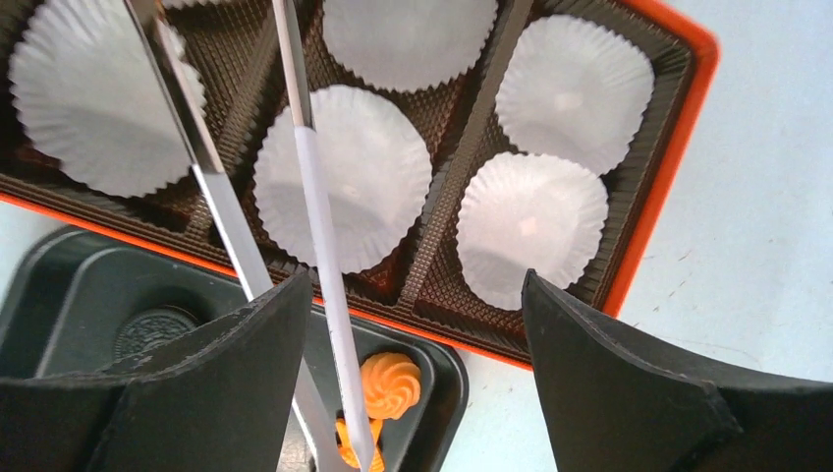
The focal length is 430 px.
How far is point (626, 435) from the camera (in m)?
0.076
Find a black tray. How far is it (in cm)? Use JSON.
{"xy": [105, 299], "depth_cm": 22.6}
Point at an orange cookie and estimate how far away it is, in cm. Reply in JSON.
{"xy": [391, 373], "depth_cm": 25.1}
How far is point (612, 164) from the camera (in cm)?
25.4
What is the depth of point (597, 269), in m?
0.241
